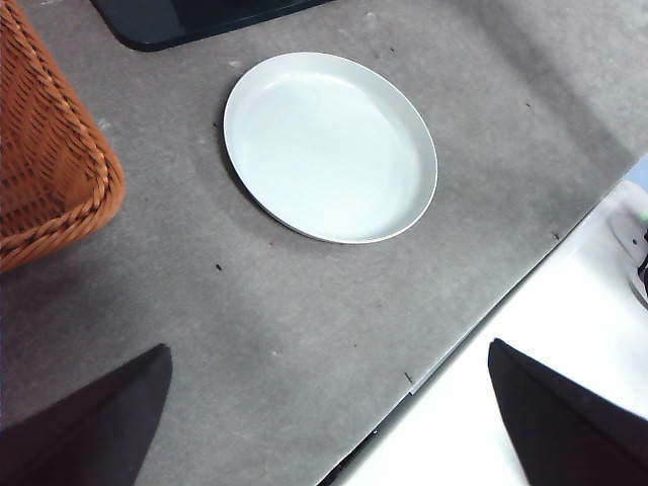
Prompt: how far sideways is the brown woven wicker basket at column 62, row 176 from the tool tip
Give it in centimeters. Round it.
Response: left 17 centimeters

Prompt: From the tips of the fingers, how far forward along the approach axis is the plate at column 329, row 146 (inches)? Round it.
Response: ~12 inches

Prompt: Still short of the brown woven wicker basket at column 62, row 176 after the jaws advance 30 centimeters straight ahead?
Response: no

